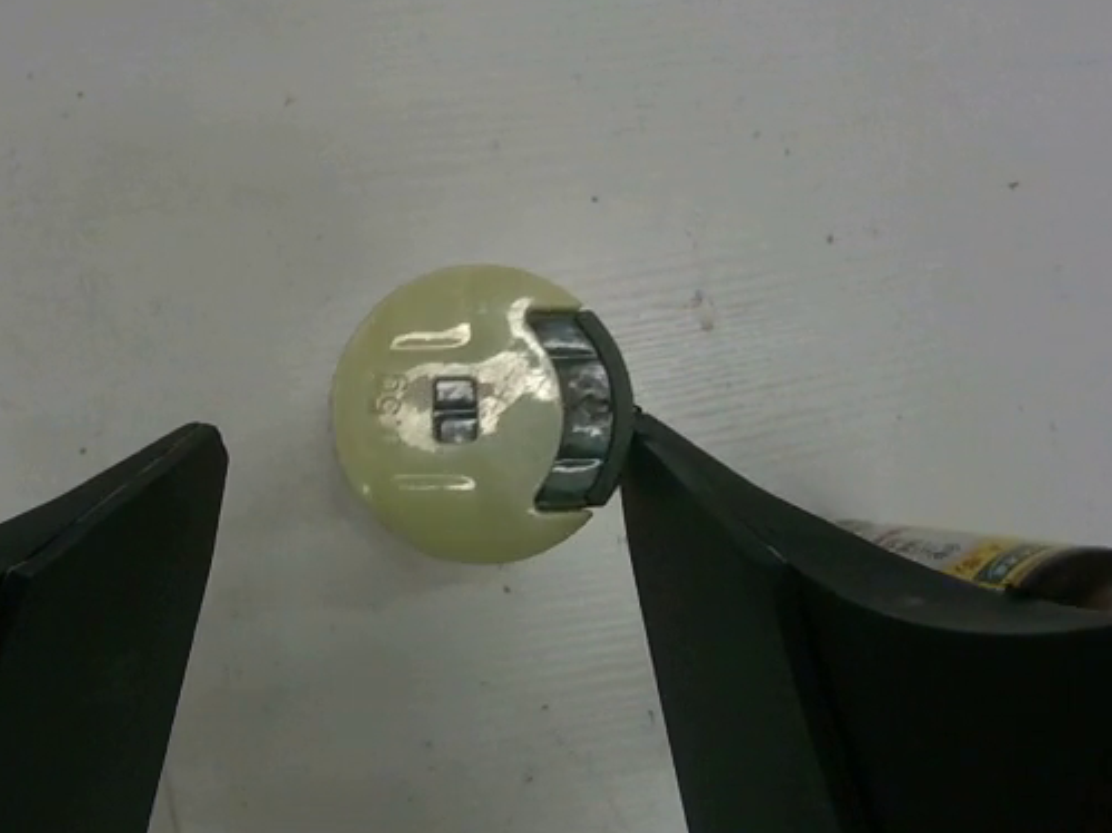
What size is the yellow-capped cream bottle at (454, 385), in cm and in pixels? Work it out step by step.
Real size ≈ 4.7 cm
Edge pixels: (376, 307), (587, 518)
Size in the image = sqrt((587 - 376)^2 + (518 - 307)^2) = 298 px
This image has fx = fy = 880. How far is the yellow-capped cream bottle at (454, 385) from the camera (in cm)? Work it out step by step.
Depth = focal length * real size / size in the image = 880 * 4.7 / 298 = 13.9 cm
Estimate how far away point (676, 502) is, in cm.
11.4
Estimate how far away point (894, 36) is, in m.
0.271
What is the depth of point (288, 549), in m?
0.232
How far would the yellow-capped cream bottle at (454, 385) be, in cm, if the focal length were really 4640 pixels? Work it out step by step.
Depth = focal length * real size / size in the image = 4640 * 4.7 / 298 = 73.2 cm
